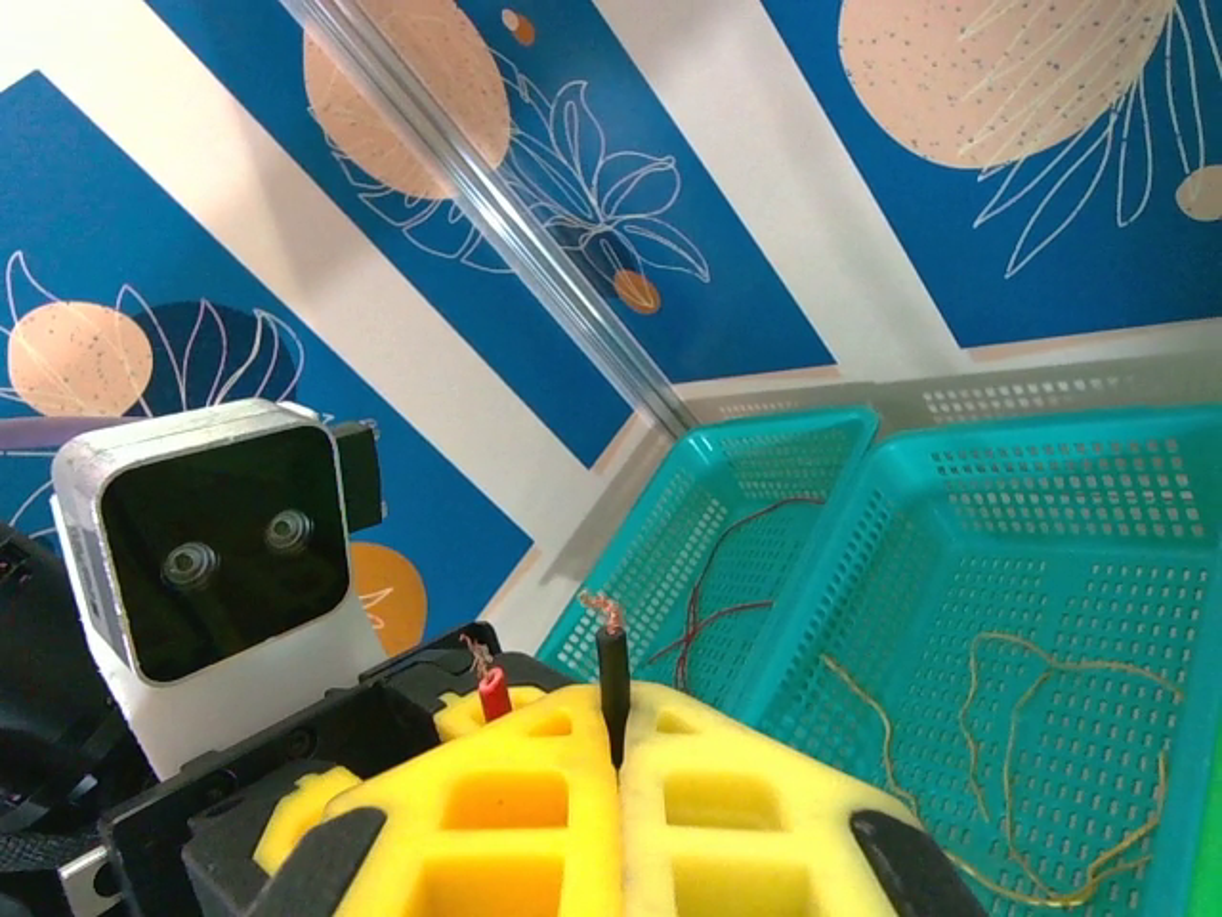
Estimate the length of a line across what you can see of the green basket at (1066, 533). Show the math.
Actual size ≈ 29.6 cm
Edges: (975, 426), (975, 864)
Apparent size = 864 − 426 = 438 px
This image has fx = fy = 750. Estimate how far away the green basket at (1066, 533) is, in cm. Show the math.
Depth = focal length × actual size ÷ apparent size = 750 × 29.6 ÷ 438 = 50.7 cm
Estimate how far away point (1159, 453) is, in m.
0.476
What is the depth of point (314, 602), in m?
0.154
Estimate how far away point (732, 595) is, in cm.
76.7
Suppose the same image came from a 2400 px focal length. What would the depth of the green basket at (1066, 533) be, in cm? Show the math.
Depth = focal length × actual size ÷ apparent size = 2400 × 29.6 ÷ 438 = 162.2 cm
